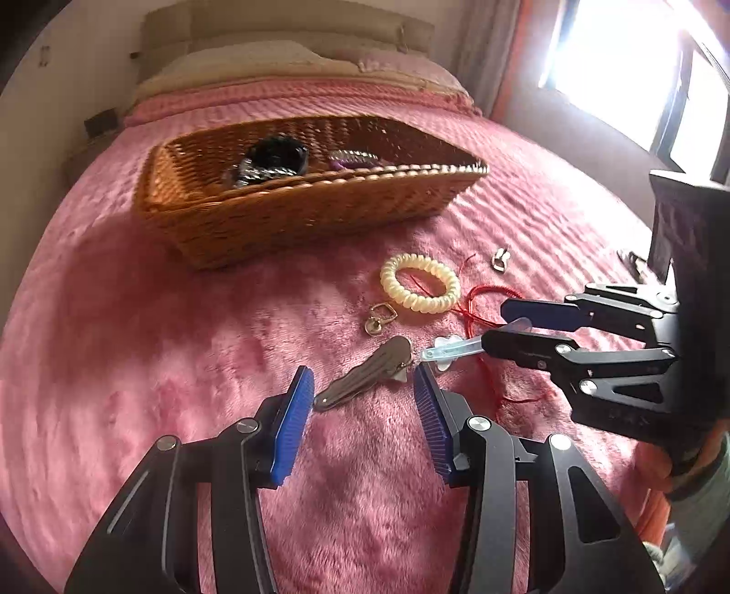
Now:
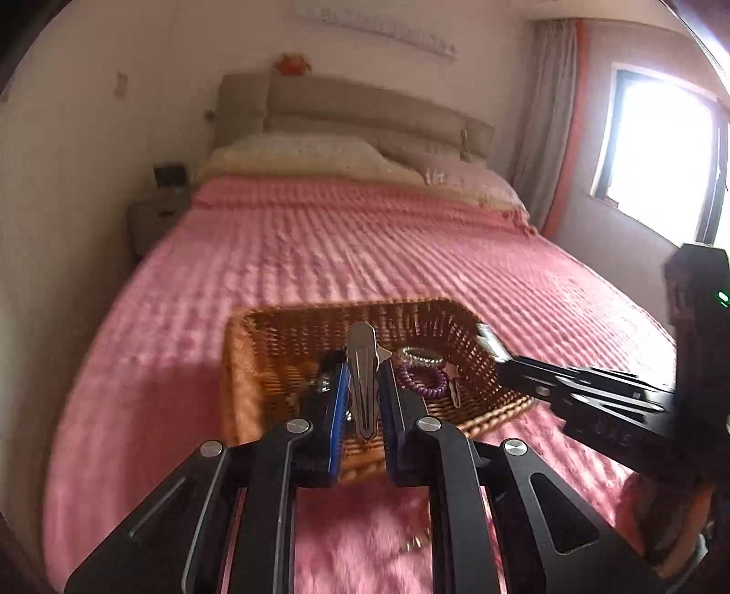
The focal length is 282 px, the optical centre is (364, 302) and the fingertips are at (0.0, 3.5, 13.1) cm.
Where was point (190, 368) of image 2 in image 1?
[121, 214]
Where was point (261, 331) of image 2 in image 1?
[187, 153]
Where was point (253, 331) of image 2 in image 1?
[179, 156]
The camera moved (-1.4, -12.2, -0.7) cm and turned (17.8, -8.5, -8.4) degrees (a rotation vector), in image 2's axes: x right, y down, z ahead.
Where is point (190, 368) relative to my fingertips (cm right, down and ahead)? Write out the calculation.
Same point in image 1: (121, 214)
Lens distortion: too large to triangulate
Depth ≈ 25.7 cm
Right of the camera ≈ -18.9 cm
Down from the camera ≈ 7.2 cm
From the fingertips = (right, down, depth) − fingertips = (-18.9, 7.2, 25.7) − (0.0, 3.5, 13.1) = (-18.9, 3.7, 12.6) cm
Between the fingers? no
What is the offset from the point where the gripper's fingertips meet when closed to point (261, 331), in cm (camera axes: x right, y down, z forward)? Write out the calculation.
Same point in image 1: (187, 153)
Lens distortion: too large to triangulate
Depth ≈ 27.6 cm
Right of the camera ≈ -10.6 cm
Down from the camera ≈ 3.1 cm
From the fingertips = (right, down, depth) − fingertips = (-10.6, 3.1, 27.6) − (0.0, 3.5, 13.1) = (-10.6, -0.4, 14.5) cm
Between the fingers? no
